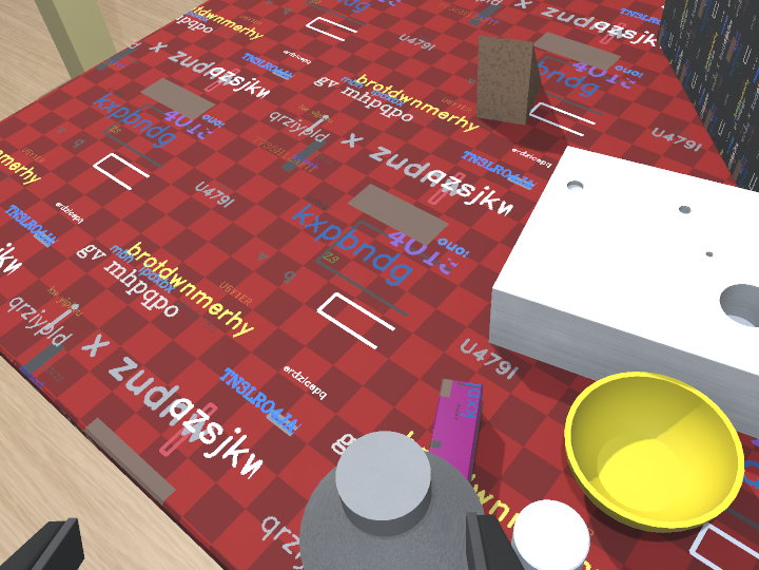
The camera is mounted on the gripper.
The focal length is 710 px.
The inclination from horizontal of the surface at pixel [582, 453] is 52 deg.
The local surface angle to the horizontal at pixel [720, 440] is 73 deg.
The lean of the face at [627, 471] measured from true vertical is 90 deg.
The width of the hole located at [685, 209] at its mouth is 0.007 meters.
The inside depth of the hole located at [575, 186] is 0.003 meters.
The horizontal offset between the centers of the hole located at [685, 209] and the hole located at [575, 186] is 0.066 meters.
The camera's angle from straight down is 40 deg.
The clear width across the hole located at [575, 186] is 0.010 meters.
